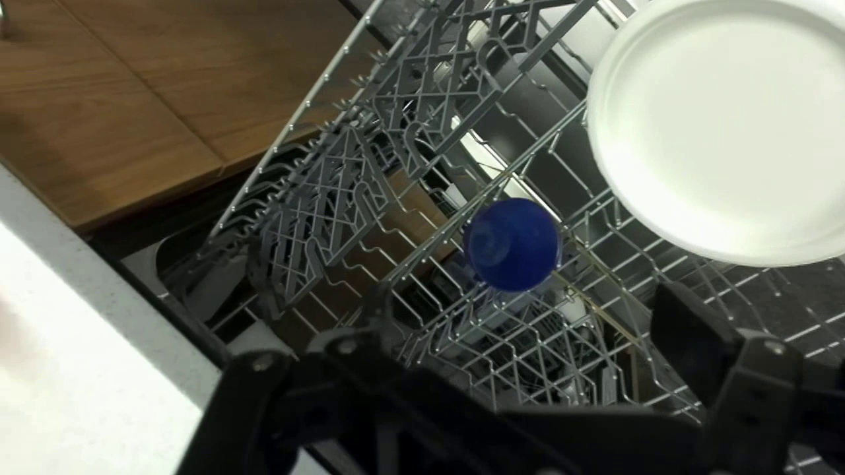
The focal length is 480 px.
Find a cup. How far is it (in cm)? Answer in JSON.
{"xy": [512, 245], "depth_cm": 40.7}
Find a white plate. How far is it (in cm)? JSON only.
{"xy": [719, 132], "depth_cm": 29.8}
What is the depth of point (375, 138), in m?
0.379
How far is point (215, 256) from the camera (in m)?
0.448
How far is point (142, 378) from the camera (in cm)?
30.7
